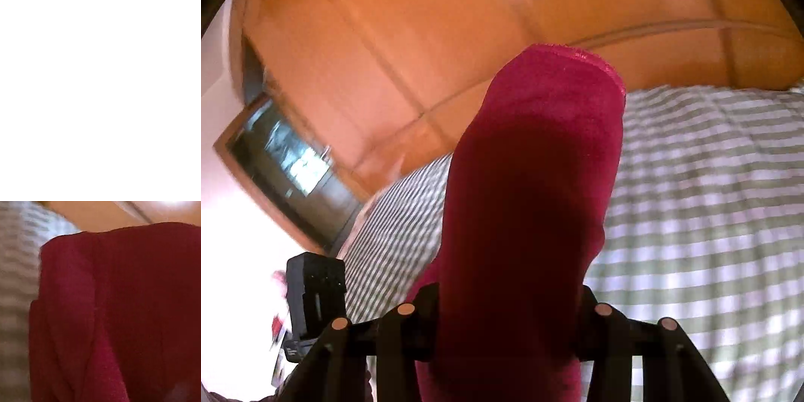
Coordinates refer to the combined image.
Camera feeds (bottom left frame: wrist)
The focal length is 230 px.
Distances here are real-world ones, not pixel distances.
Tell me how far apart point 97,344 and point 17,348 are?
12.4cm

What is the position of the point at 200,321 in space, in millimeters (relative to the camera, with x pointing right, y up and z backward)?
(70, -12, -148)

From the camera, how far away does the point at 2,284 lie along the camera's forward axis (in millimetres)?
253

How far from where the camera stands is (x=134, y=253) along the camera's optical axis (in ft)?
0.572

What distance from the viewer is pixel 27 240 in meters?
0.349

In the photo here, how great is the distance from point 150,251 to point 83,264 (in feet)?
0.180

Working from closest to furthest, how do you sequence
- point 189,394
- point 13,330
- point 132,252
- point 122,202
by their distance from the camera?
point 189,394
point 132,252
point 13,330
point 122,202

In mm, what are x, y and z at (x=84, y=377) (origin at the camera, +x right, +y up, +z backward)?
(-8, -37, -106)

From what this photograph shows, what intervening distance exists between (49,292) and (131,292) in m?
0.054

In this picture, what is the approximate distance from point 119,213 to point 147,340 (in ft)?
1.558

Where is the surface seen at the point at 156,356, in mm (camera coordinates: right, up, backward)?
(33, -32, -130)

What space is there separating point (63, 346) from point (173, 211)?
1.832 feet

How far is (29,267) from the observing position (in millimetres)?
312

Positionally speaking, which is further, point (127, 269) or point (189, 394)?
point (127, 269)

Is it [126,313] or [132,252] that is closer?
[126,313]

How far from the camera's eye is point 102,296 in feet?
0.481

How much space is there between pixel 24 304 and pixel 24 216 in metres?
0.214

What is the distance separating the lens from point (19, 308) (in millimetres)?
249

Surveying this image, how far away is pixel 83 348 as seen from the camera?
0.388ft

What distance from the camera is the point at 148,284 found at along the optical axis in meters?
0.160

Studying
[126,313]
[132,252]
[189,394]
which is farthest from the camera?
[132,252]

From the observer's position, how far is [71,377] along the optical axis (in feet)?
0.366
